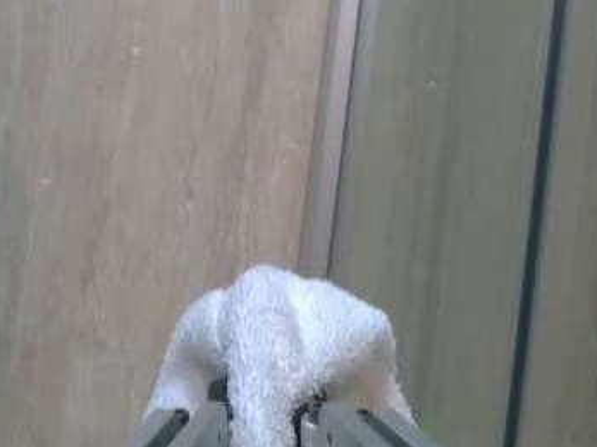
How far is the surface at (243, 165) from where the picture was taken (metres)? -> Approx. 0.723 m
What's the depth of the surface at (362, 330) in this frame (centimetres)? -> Approx. 19.3 cm
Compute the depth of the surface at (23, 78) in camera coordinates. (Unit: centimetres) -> Approx. 65.6 cm
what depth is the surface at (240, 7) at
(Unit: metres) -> Approx. 0.722 m
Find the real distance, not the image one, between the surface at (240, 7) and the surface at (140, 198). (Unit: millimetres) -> Approx. 229 mm
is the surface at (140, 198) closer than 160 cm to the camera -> Yes
